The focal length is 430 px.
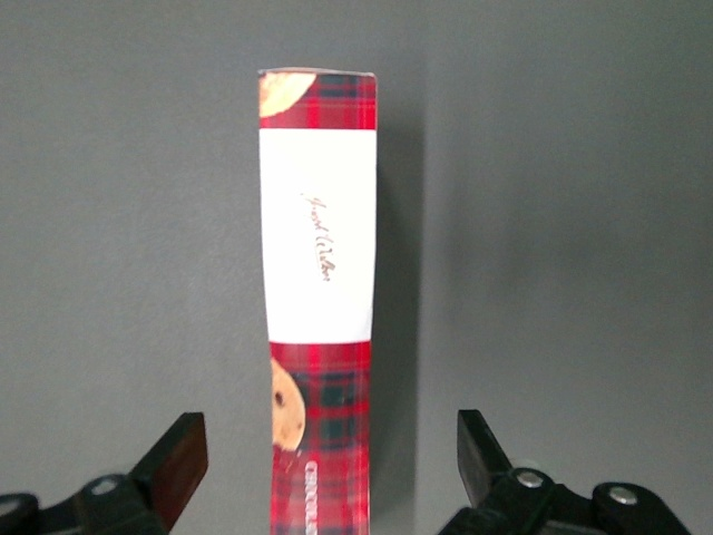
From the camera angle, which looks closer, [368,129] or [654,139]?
[368,129]

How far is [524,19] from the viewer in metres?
0.215

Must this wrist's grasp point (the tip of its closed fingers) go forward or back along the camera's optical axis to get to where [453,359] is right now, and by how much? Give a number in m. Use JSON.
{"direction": "forward", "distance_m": 0.080}

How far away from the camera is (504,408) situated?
0.818 feet

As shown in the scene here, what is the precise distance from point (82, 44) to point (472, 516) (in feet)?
0.864

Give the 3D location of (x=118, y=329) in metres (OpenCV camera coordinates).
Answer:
(-0.134, 0.031, 0.239)

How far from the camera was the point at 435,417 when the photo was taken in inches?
9.81

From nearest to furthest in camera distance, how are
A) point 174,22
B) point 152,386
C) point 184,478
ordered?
point 184,478
point 174,22
point 152,386

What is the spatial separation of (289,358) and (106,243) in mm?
144

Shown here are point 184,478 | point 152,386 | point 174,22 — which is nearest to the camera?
point 184,478

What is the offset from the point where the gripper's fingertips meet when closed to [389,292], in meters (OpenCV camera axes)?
(0.028, -0.042, 0.072)

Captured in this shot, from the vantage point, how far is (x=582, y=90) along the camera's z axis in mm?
221

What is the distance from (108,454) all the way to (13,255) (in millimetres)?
124

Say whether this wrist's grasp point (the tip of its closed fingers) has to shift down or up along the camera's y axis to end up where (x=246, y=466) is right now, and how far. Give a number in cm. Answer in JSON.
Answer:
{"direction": "down", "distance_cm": 6.1}

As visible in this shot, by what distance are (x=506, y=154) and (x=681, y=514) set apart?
9.55 inches

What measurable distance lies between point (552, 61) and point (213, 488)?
302 mm

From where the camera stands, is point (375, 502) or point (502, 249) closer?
point (502, 249)

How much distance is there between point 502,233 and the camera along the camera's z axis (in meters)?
0.233

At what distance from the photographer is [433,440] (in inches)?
9.90

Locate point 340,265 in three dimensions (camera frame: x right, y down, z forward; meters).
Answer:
(-0.007, -0.003, 0.148)

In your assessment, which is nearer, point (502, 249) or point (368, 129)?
point (368, 129)

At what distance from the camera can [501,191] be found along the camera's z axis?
0.229 meters

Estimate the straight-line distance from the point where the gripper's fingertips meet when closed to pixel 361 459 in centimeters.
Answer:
2.3

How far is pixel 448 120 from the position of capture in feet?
0.730

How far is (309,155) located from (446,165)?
0.106 m

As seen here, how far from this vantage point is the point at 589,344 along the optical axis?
0.244m

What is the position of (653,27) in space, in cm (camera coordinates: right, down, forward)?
(14.7, -12.4, 21.6)
